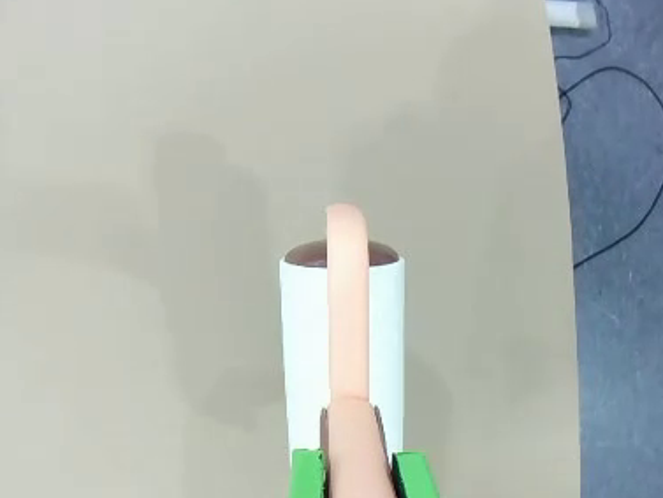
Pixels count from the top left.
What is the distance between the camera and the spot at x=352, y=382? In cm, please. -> 17.4 centimetres
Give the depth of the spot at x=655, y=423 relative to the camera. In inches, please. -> 43.9 inches
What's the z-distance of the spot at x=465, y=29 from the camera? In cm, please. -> 32.8 centimetres
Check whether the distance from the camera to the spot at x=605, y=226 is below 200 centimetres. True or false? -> true
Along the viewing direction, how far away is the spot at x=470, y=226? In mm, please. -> 328 millimetres
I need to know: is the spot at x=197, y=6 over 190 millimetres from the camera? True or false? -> true
